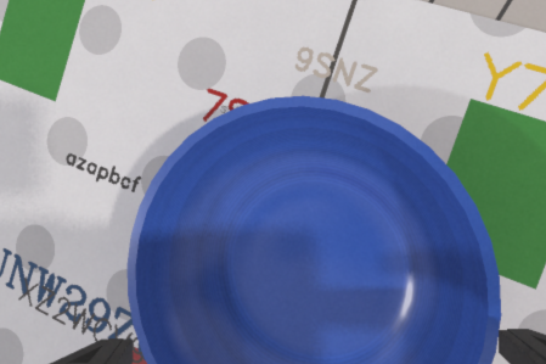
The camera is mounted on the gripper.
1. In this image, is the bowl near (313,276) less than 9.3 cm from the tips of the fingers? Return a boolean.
true
